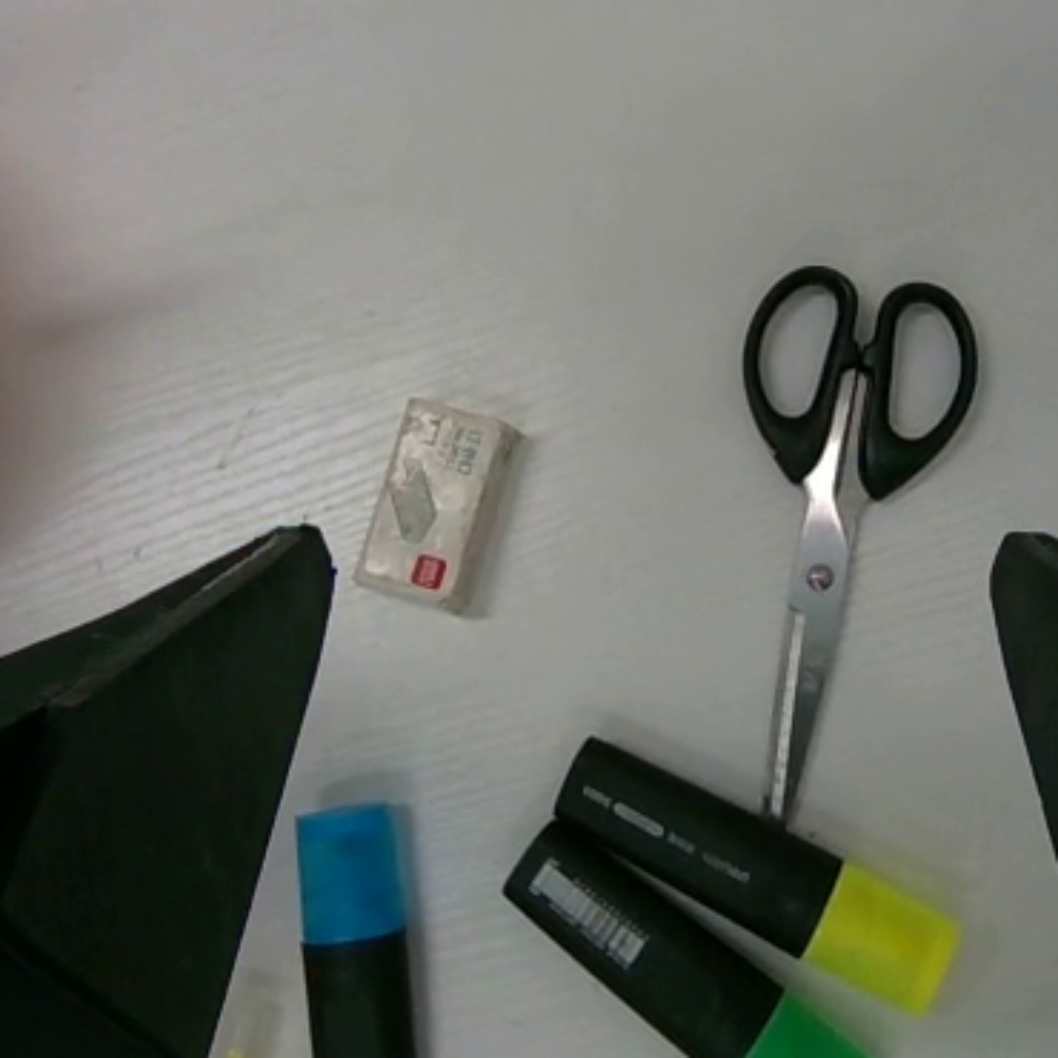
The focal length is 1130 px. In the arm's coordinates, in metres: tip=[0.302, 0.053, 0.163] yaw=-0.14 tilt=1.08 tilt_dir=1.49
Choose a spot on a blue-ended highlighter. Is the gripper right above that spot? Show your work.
Blue-ended highlighter: at (356, 910)
Going straight down, the gripper lands at: (732, 609)
Gap right in the image ≈ -0.098 m
Gap up in the image ≈ -0.077 m
Image right, in the arm's axes = (cos(yaw), sin(yaw)) = (cos(-0.14), sin(-0.14)) = (0.990, -0.140)
Image up, in the arm's axes = (-sin(yaw), cos(yaw)) = (0.140, 0.990)
Move = gap right × image right + gap up × image up = -0.098 × (0.990, -0.140) + (-0.077) × (0.140, 0.990) = (-0.108, -0.063) m
New position = tip + move = (0.302, 0.053) + (-0.108, -0.063) = (0.194, -0.010) m
Distance to move = √((-0.108)² + (-0.063)²) = 0.125 m
Lined up (within 0.02 m)? 0.125 ≥ 0.02, so no
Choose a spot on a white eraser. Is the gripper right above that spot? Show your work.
White eraser: at (450, 461)
Going straight down, the gripper lands at: (732, 609)
Gap right in the image ≈ -0.077 m
Gap up in the image ≈ 0.041 m
Image right, in the arm's axes = (cos(yaw), sin(yaw)) = (cos(-0.14), sin(-0.14)) = (0.990, -0.140)
Image up, in the arm's axes = (-sin(yaw), cos(yaw)) = (0.140, 0.990)
Move = gap right × image right + gap up × image up = -0.077 × (0.990, -0.140) + 0.041 × (0.140, 0.990) = (-0.070, 0.051) m
New position = tip + move = (0.302, 0.053) + (-0.070, 0.051) = (0.232, 0.104) m
Distance to move = √((-0.070)² + 0.051²) = 0.087 m
Lined up (within 0.02 m)? 0.087 ≥ 0.02, so no
